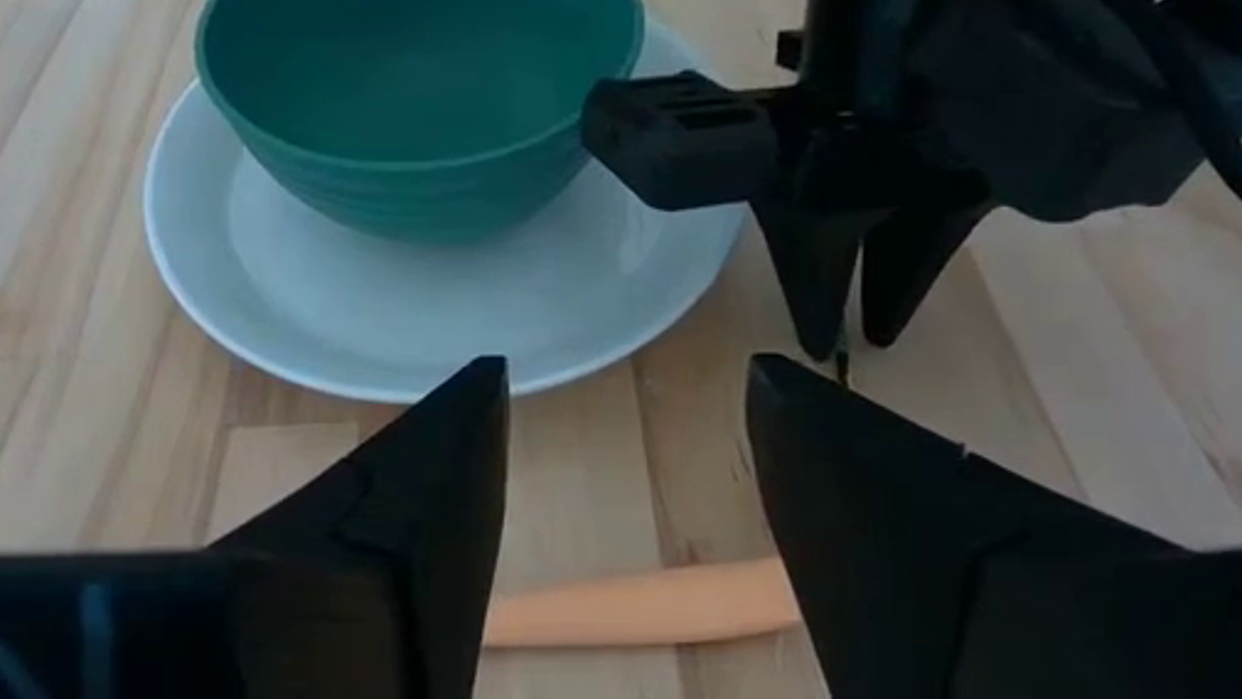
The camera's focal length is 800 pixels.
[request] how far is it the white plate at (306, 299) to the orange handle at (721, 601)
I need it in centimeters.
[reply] 17.0
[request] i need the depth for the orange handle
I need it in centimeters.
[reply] 21.7
